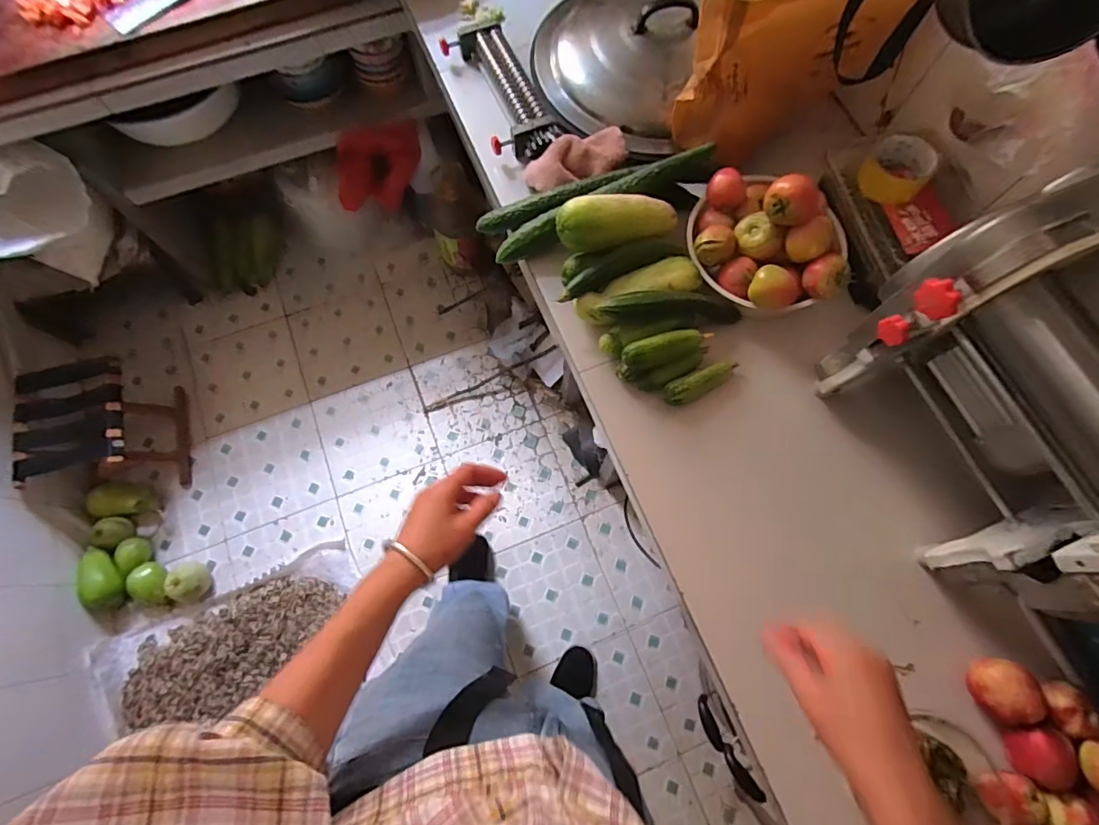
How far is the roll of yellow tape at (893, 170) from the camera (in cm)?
68.9
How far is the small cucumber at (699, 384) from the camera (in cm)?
67.2
